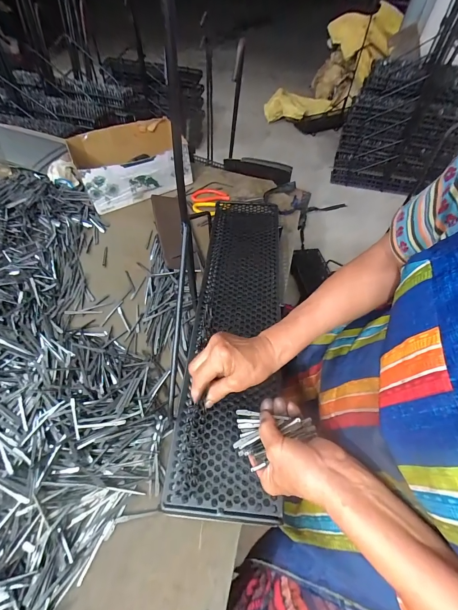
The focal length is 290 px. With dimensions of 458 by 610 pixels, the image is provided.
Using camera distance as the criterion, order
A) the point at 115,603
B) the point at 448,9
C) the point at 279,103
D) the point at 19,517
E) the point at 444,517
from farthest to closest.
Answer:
the point at 279,103 > the point at 448,9 > the point at 19,517 > the point at 115,603 > the point at 444,517

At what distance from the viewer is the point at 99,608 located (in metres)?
0.330

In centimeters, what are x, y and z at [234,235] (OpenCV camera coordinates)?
(1.3, -14.8, 61.1)

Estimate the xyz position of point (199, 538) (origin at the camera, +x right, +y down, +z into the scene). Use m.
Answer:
(-0.038, 0.303, 0.372)

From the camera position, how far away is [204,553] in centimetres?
36.3

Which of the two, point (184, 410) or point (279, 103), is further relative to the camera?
point (279, 103)

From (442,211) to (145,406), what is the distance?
1.481 ft

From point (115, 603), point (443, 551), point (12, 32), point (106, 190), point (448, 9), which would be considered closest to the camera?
point (443, 551)

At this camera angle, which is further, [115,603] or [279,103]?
[279,103]

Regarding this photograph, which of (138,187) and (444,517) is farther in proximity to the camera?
(138,187)

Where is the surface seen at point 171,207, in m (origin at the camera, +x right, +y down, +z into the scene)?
(-0.146, -0.250, 0.732)

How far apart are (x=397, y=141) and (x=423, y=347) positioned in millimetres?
1566

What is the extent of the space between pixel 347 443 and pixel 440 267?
0.210 meters

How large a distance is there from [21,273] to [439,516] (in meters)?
0.749

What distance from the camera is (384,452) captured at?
0.278 meters

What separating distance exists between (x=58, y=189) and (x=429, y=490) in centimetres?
95.5

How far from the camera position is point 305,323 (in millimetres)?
366

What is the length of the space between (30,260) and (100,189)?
0.784 feet

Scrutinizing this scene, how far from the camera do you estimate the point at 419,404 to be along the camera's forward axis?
0.767 feet

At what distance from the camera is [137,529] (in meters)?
0.370

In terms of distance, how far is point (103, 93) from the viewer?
52.53 inches

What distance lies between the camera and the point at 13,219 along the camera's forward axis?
28.44 inches

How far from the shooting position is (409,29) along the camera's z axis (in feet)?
4.004
